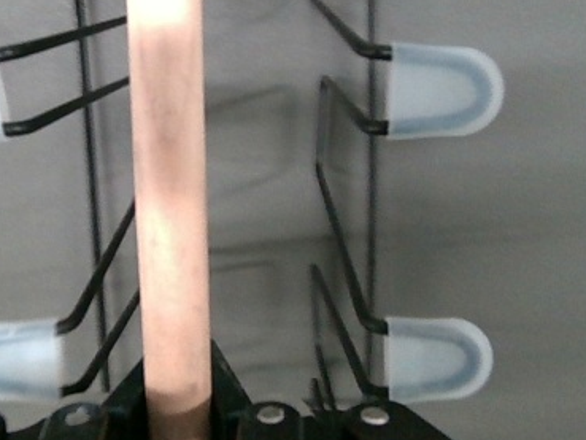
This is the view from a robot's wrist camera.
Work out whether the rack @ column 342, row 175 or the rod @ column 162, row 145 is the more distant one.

It would be the rack.

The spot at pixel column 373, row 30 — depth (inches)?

It's 11 in away.

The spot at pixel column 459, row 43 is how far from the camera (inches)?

Estimated at 11 in.

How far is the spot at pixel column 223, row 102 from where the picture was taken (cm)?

Depth: 28 cm.

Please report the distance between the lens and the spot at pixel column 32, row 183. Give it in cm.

Approximately 29 cm.

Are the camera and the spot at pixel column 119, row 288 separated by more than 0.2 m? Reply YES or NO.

YES

